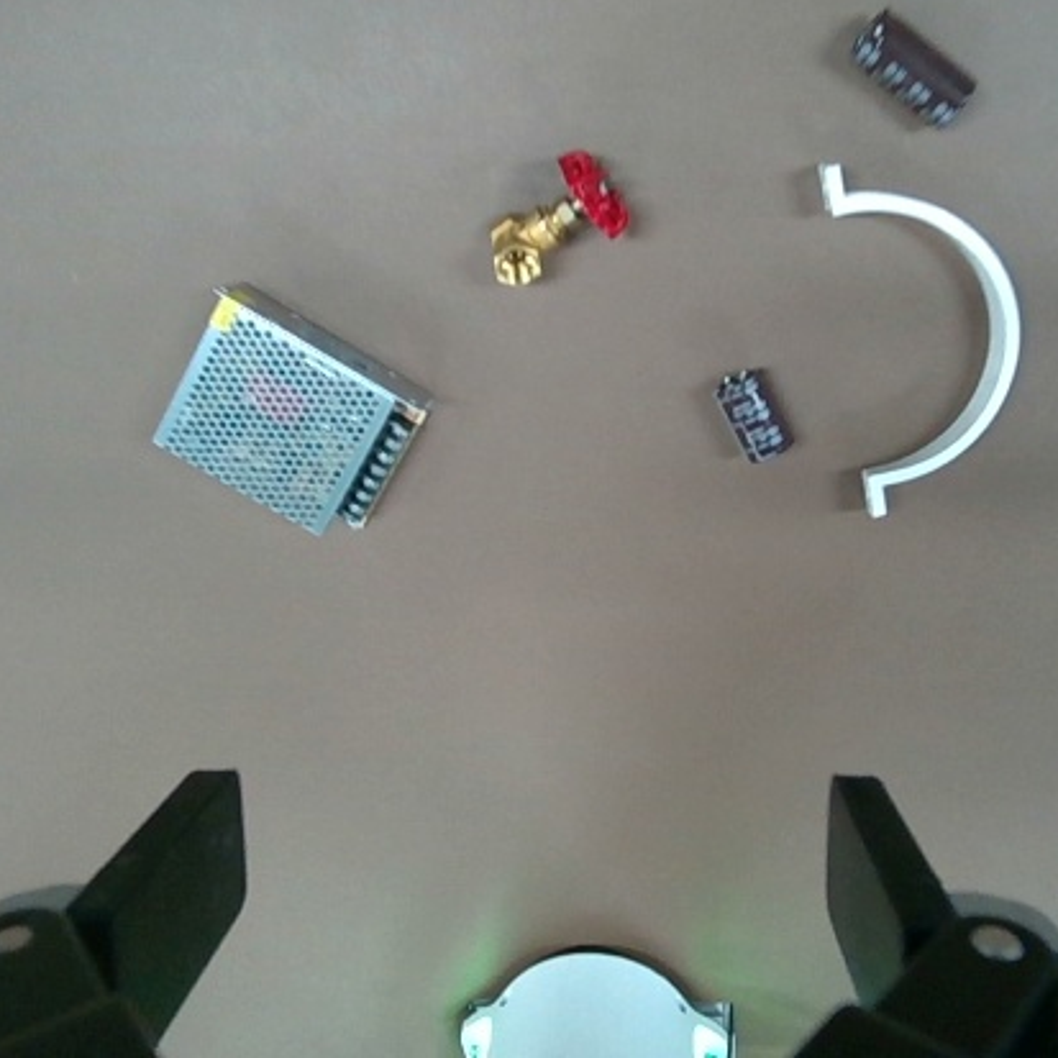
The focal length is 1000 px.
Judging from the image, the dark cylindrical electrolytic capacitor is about 6.6 centimeters long.
